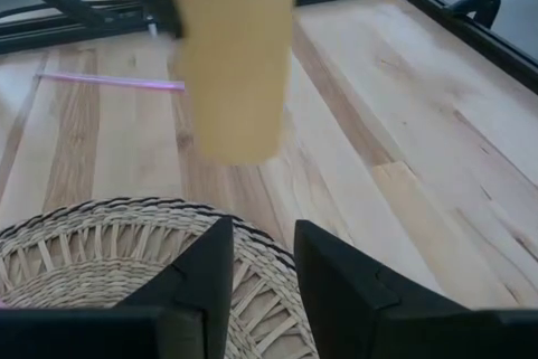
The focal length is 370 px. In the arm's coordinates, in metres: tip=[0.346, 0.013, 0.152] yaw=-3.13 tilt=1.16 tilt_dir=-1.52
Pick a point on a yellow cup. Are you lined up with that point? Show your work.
Yellow cup: pixel (235, 6)
Spot straight below the gripper: below the image
Offset right in the image ≈ -0.008 m
Offset up in the image ≈ 0.127 m
Image right, in the arm's axes = (cos(yaw), sin(yaw)) = (cos(-3.13), sin(-3.13)) = (-1.000, -0.012)
Image up, in the arm's axes = (-sin(yaw), cos(yaw)) = (0.012, -1.000)
Move = offset right * image right + offset up * image up = -0.008 * (-1.000, -0.012) + 0.127 * (0.012, -1.000) = (0.010, -0.127) m
Target = tip + move = (0.346, 0.013) + (0.010, -0.127) = (0.356, -0.114) m
Distance to move = sqrt(0.010^2 + (-0.127)^2) = 0.127 m
Lined up (within 0.02 m)? 0.127 >= 0.02, so no
